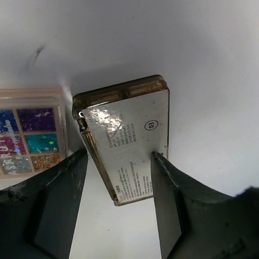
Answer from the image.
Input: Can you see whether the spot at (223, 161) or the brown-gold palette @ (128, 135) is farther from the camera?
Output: spot at (223, 161)
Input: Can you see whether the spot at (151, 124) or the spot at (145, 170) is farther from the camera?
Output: spot at (145, 170)
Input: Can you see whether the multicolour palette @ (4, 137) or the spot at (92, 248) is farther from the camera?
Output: spot at (92, 248)
